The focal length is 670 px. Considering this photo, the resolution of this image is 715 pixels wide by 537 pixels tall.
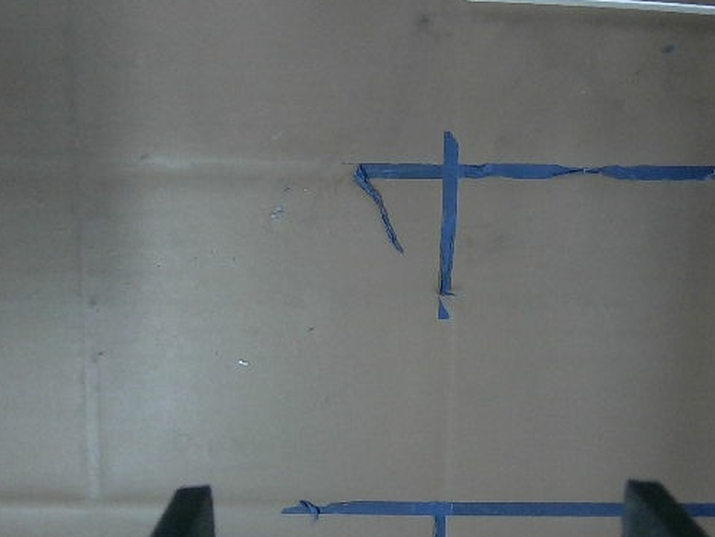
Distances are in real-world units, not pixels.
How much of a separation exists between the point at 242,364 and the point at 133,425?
0.295 ft

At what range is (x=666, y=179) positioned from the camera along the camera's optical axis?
450 mm

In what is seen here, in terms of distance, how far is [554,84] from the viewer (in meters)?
0.44

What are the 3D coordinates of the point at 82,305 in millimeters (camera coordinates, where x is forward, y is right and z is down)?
(466, -190, 25)

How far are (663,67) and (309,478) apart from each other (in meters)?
0.38

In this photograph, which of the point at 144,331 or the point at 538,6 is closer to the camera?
the point at 538,6

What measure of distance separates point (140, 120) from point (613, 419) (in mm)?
388

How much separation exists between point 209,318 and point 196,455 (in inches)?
3.95

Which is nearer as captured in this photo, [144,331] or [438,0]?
[438,0]

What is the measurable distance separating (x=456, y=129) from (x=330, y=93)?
88 millimetres

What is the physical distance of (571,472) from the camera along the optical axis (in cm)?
48.0

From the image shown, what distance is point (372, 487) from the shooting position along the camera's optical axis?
483mm

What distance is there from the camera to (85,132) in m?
0.45

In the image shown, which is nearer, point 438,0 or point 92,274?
point 438,0

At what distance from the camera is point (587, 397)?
472 millimetres

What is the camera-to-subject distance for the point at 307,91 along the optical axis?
444 mm

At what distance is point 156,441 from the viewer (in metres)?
0.48

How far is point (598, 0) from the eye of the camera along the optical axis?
43.2 cm

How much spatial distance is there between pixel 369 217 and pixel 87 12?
0.755 ft

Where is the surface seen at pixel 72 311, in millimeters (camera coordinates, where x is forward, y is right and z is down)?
(467, -197, 29)

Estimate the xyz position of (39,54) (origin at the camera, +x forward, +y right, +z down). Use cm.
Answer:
(44.2, -21.1, -14.2)
